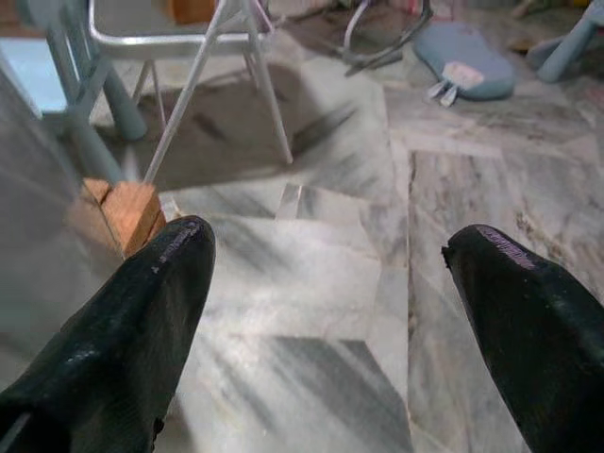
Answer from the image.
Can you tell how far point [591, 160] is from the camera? That's 121.8 cm.
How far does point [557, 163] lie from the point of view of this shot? 119.9 cm or so.
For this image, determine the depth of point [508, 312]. Roughly 7.5 cm.
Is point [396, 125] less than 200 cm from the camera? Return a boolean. true
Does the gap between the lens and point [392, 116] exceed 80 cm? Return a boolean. true
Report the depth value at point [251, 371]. 75.8 cm.
